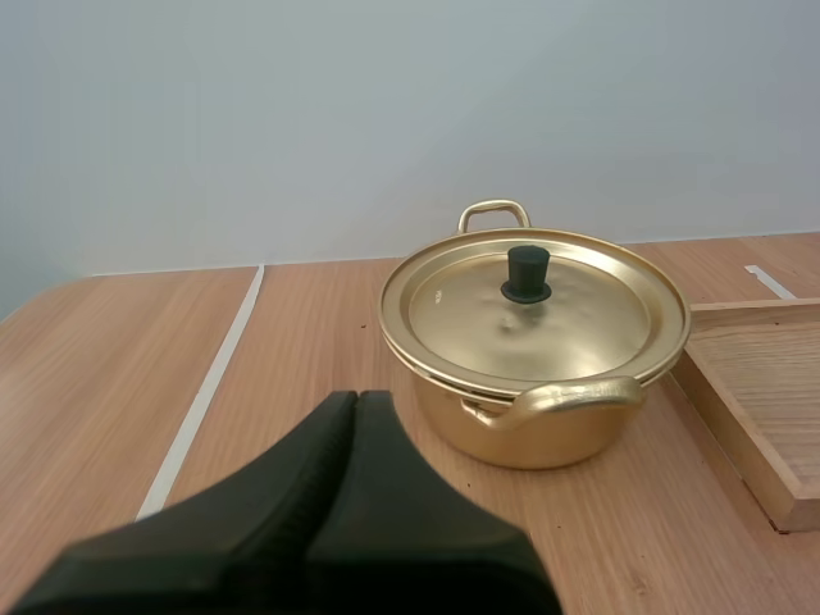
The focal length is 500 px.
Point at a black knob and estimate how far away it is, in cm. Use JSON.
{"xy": [528, 262], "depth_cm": 26.4}
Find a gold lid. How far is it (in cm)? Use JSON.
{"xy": [613, 319], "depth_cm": 26.6}
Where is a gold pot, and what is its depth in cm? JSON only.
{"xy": [533, 368], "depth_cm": 23.8}
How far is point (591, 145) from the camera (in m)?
0.445
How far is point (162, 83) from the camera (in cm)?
41.1
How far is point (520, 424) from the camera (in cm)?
20.5
